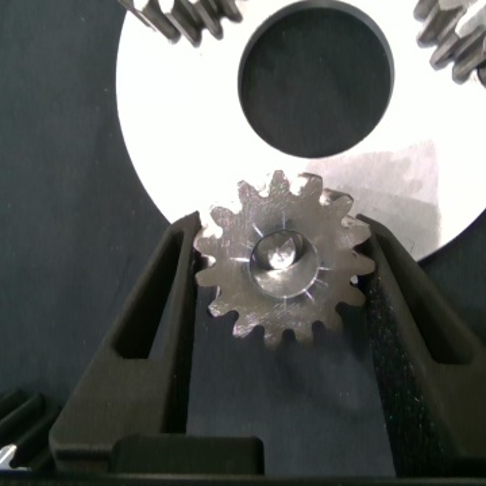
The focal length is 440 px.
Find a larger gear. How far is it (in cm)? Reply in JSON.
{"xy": [282, 272], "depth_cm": 10.5}
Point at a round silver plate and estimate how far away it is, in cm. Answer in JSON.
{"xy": [423, 174], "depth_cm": 14.5}
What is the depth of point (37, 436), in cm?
16.6
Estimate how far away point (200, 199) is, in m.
0.155
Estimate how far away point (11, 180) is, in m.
0.175
